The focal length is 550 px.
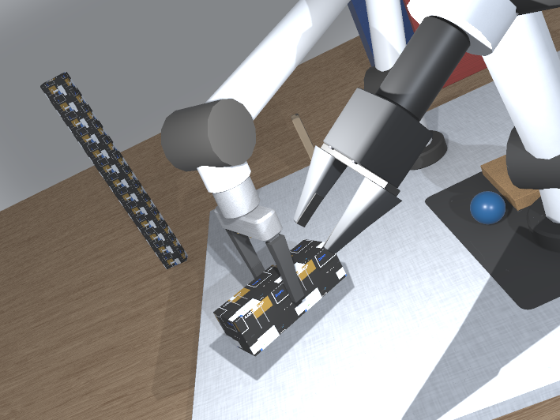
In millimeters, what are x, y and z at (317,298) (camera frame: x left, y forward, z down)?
(-59, 864, 138)

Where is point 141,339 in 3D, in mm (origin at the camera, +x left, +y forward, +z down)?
(639, 2531, 597)

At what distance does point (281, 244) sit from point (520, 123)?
0.36 meters

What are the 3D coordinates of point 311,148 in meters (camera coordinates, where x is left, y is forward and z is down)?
(-0.139, 2.425, -0.274)

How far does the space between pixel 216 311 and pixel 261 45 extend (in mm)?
414

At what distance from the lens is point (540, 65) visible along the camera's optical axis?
2.169 ft

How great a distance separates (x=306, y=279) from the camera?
0.85 meters

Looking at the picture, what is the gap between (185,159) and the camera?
73.7 cm

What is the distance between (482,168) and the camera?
1055 millimetres

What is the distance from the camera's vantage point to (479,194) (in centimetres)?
93.3

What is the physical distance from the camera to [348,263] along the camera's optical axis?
1.04m

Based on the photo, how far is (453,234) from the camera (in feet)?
3.18

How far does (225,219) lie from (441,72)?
1.503 ft

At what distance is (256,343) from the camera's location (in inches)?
31.71

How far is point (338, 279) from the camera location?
88.6 cm

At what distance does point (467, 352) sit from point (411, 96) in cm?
45.2

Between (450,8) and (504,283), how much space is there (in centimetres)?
53.1

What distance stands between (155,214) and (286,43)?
6.902 feet
